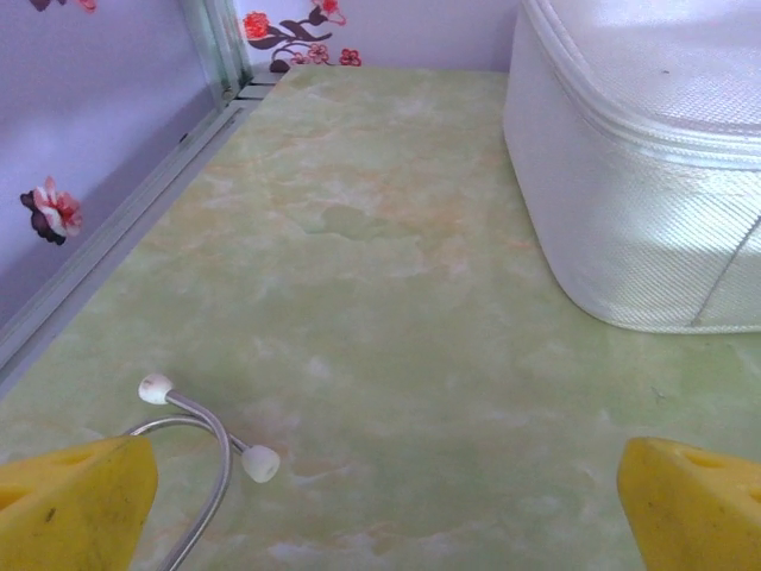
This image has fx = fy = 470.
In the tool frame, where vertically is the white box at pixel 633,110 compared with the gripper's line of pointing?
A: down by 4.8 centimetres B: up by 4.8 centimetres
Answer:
B: up by 4.8 centimetres
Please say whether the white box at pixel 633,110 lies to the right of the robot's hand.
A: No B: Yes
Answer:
B: Yes
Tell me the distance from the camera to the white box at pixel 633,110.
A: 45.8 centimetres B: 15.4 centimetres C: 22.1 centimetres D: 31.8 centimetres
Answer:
B: 15.4 centimetres
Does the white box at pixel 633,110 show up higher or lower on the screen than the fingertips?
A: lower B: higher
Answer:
B: higher
